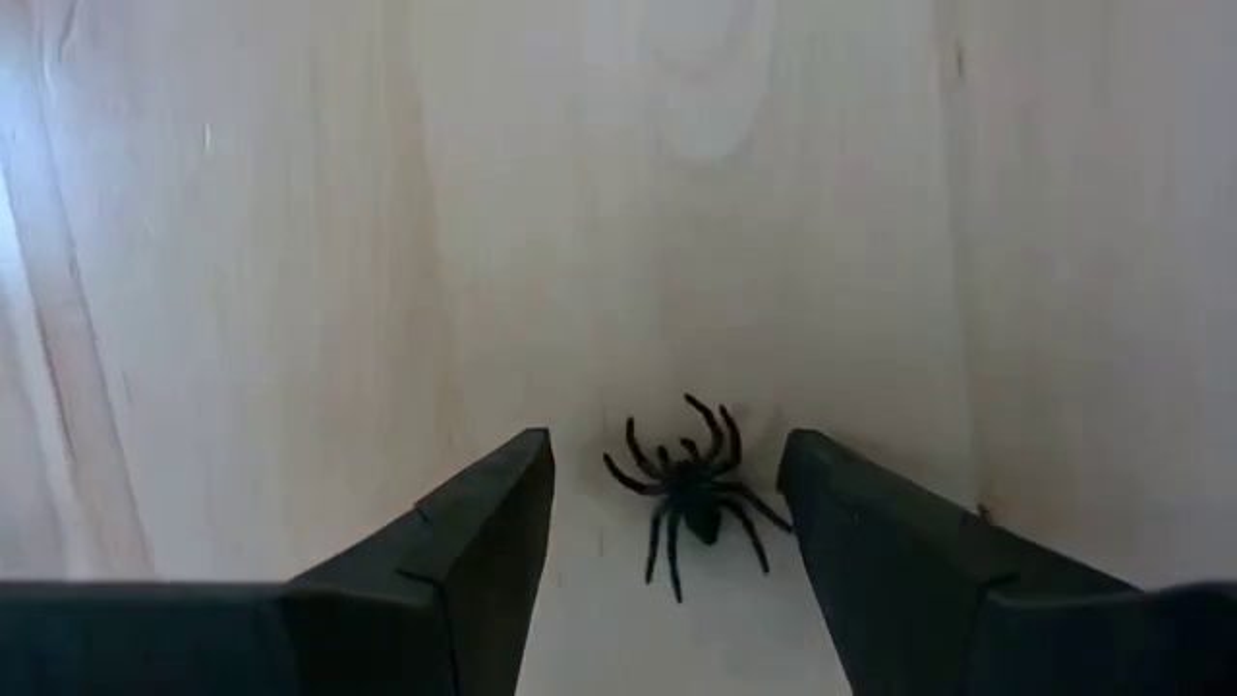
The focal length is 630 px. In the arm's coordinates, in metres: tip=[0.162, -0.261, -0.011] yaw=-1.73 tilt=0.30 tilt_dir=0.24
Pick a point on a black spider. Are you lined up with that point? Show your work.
Black spider: pixel (690, 492)
Going straight down, the gripper lands at: (680, 460)
Offset right in the picture: about 0.002 m
Offset up in the picture: about -0.006 m
Picture right, in the arm's axes = (cos(yaw), sin(yaw)) = (cos(-1.73), sin(-1.73)) = (-0.159, -0.987)
Picture up, in the arm's axes = (-sin(yaw), cos(yaw)) = (0.987, -0.159)
Move = offset right * picture right + offset up * picture up = 0.002 * (-0.159, -0.987) + (-0.006) * (0.987, -0.159) = (-0.006, -0.001) m
New position = tip + move = (0.162, -0.261) + (-0.006, -0.001) = (0.156, -0.262) m
Length of the move = sqrt((-0.006)^2 + (-0.001)^2) = 0.006 m
Lined up (within 0.02 m)? 0.006 < 0.02, so yes
